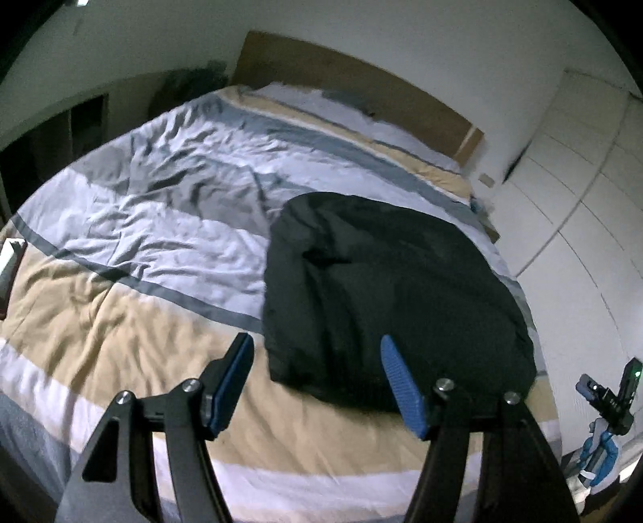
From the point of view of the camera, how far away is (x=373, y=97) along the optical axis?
1.383 meters

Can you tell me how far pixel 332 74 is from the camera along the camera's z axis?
51.06 inches

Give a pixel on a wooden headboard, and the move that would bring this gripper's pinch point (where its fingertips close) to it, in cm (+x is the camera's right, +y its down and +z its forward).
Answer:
[354,85], offset (24.4, -131.5, 120.8)

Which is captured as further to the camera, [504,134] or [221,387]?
[504,134]

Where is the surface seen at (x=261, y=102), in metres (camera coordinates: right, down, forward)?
(-0.325, -0.953, 1.135)

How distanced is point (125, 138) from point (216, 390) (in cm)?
80.8

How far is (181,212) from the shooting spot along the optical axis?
1.400 feet

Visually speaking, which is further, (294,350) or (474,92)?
(474,92)

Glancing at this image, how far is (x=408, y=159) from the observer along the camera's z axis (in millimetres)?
1310

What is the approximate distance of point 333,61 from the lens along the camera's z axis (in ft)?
4.033

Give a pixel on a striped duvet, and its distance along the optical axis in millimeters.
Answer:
(161,225), 387 millimeters

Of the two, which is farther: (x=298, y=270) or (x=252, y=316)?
(x=252, y=316)

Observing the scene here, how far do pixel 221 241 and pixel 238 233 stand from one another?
0.133 ft

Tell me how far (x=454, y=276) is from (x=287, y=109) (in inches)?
51.14

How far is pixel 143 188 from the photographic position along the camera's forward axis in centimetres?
42.1

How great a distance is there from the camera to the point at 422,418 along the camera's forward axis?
0.061m

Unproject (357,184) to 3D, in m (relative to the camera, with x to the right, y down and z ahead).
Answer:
(0.134, -0.302, 0.815)

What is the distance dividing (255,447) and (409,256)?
0.307 metres

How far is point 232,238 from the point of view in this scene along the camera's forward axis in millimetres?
439
